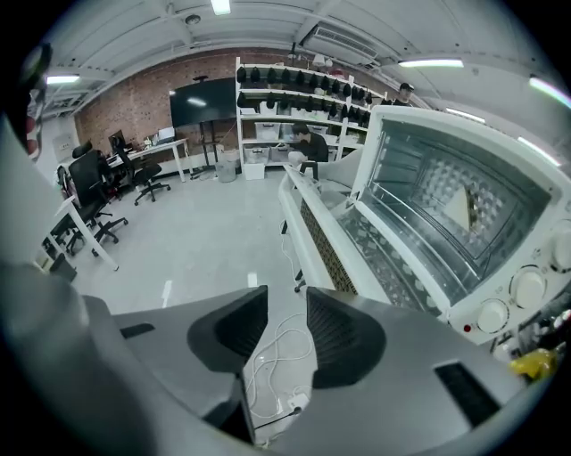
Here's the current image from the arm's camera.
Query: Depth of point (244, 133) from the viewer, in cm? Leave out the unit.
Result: 234.1
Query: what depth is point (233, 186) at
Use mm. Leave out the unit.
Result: 2010
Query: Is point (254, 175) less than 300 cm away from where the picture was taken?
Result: yes
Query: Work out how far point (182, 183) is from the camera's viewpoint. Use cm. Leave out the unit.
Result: 212.5
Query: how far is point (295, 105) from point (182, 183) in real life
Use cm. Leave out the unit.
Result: 249.5
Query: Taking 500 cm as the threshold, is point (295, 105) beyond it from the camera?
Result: no
